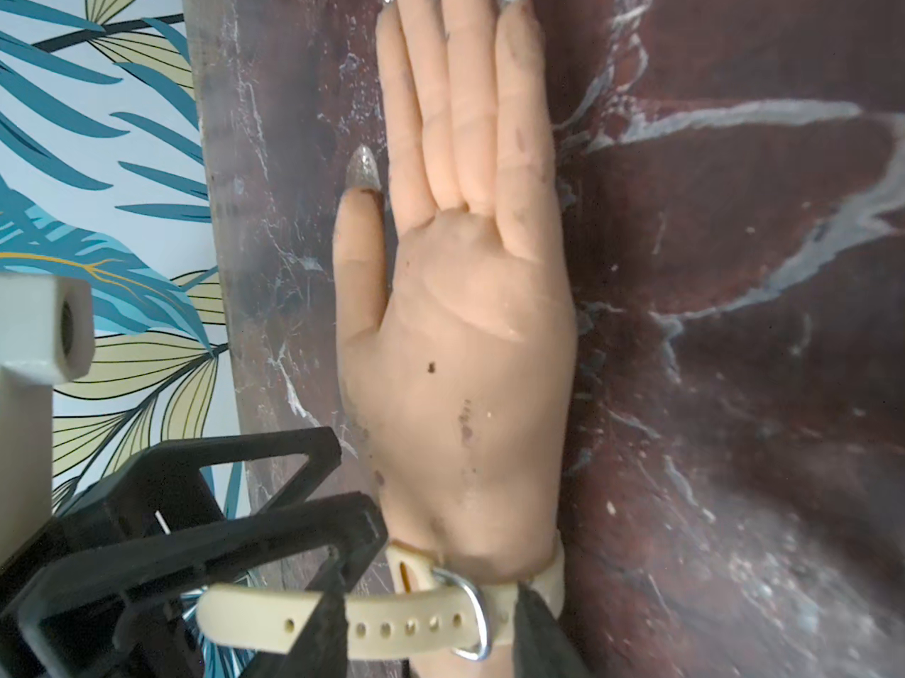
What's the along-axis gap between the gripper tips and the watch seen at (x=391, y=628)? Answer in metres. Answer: 0.01 metres.
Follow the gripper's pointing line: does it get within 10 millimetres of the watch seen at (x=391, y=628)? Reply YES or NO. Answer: NO.
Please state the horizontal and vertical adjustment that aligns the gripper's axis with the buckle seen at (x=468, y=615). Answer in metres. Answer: The gripper should go 0.01 metres right and 0.02 metres down.
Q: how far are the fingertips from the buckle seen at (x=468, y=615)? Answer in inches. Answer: 1 inch.
